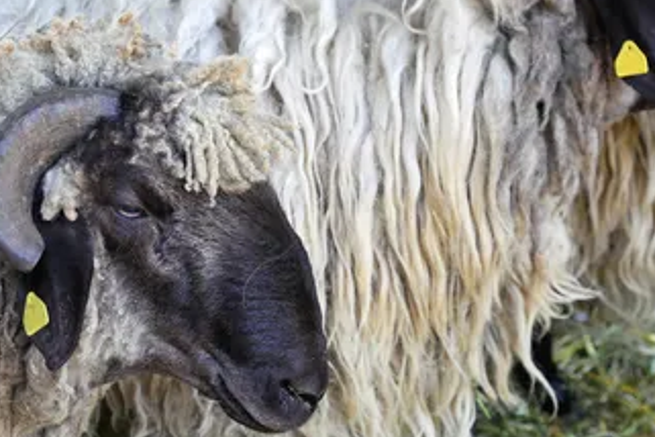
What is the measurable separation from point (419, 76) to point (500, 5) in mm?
222

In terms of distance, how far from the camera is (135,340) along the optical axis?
2081 millimetres

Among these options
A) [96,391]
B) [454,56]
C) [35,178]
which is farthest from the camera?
[454,56]

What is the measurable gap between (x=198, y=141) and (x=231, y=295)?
269 millimetres

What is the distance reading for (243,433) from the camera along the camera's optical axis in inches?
106

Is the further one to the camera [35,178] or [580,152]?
[580,152]

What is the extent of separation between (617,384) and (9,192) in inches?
90.3

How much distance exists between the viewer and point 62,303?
1916 mm

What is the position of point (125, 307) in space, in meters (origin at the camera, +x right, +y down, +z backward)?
(-0.33, 0.15, -2.05)

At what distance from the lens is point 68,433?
7.50ft

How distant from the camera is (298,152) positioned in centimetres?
256

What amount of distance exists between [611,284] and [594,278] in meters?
0.05

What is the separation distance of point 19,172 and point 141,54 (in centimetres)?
30

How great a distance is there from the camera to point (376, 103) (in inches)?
104

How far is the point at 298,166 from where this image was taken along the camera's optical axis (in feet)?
8.37

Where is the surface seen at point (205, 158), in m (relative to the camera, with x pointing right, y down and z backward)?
(-0.19, -0.09, -1.91)

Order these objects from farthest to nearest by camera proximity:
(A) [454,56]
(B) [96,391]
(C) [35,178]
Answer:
(A) [454,56] > (B) [96,391] > (C) [35,178]

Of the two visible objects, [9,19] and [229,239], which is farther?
[9,19]

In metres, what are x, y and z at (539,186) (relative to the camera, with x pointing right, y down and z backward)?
(0.46, -0.07, -2.74)

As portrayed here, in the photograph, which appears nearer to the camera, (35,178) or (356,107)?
(35,178)

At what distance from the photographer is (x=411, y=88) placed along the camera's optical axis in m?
2.66

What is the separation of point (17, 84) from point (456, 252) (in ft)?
3.74

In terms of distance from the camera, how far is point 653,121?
306 cm
